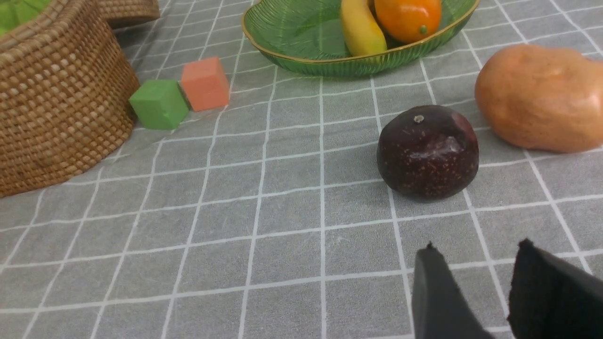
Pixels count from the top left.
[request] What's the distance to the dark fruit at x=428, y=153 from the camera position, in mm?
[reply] 255
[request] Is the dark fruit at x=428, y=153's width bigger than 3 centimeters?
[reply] yes
